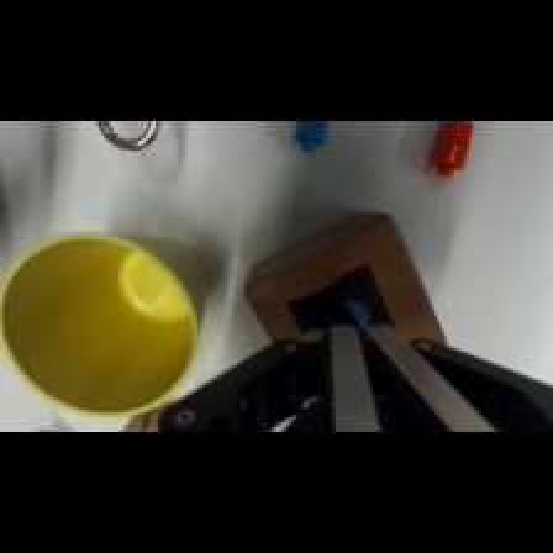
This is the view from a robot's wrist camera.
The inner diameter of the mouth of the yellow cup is 7.6 cm.
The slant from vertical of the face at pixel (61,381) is 6 deg.
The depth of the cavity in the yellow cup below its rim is 7.8 cm.
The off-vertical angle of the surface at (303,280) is 89 deg.
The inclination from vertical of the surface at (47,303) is 5 deg.
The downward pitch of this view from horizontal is 78 deg.
